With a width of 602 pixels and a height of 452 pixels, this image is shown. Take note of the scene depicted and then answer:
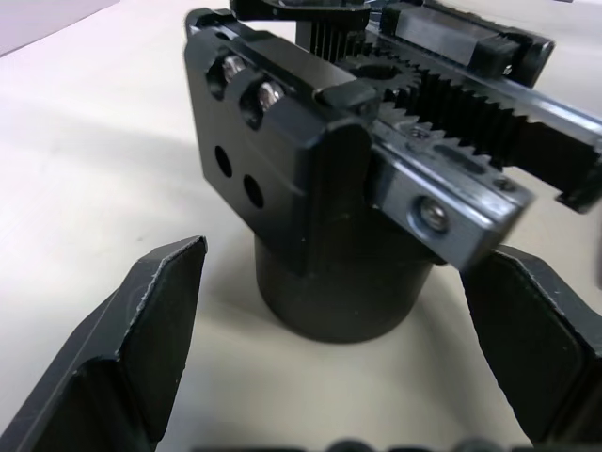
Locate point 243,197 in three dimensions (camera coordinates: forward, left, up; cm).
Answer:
(6.7, 1.0, 0.5)

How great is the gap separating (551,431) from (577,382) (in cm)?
1.1

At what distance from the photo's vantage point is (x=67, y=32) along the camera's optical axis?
0.208 meters

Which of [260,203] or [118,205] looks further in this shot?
[118,205]

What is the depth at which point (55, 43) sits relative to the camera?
198mm

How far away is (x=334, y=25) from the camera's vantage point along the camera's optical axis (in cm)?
7.4

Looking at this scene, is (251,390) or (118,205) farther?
(118,205)

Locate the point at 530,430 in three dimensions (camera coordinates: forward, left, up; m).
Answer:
(0.068, -0.043, -0.039)

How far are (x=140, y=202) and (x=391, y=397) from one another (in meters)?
0.092

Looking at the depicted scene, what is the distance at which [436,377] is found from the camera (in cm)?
8.9

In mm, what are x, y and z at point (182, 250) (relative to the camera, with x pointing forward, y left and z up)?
(83, 26, -6)

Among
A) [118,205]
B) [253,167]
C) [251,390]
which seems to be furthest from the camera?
[118,205]

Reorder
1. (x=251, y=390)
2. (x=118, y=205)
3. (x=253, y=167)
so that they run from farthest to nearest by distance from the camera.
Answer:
1. (x=118, y=205)
2. (x=251, y=390)
3. (x=253, y=167)

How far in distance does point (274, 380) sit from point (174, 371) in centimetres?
2.4

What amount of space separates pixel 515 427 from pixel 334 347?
0.043m

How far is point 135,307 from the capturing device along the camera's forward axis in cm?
6.3

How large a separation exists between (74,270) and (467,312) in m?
0.108

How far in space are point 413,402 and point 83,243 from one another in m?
0.098

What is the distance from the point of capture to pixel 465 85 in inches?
2.49

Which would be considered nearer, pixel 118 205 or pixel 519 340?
pixel 519 340

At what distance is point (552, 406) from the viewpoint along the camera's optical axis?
63 millimetres

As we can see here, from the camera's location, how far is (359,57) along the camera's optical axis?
0.230 ft

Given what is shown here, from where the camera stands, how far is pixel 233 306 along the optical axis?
0.100m
